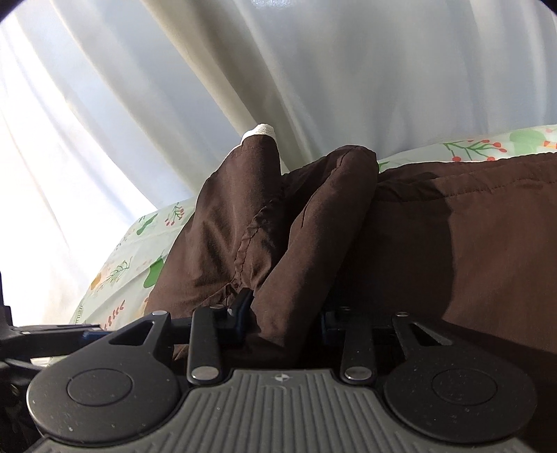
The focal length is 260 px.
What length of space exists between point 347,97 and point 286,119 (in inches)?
4.99

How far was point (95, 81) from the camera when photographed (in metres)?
0.41

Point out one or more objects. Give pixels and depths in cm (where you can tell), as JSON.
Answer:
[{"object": "curtain", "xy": [313, 70], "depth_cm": 37.4}, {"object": "garment", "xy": [435, 251]}]

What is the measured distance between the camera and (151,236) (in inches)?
19.34

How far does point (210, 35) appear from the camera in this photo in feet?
1.07

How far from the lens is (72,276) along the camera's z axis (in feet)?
2.23

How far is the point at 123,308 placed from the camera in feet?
1.21

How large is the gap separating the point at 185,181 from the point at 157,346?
60.1 centimetres

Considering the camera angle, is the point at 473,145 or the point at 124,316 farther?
the point at 124,316

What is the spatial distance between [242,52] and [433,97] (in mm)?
344

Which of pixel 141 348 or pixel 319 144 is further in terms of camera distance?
pixel 319 144

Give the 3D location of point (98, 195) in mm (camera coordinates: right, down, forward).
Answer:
(-603, -151, 677)

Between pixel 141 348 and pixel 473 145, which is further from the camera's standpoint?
pixel 473 145

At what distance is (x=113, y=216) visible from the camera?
0.74m

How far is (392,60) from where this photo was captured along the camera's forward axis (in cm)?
32.2

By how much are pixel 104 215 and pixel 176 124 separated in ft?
1.51

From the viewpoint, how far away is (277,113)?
45.2cm

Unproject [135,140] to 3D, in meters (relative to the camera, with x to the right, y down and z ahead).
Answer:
(-0.373, -0.255, 0.539)
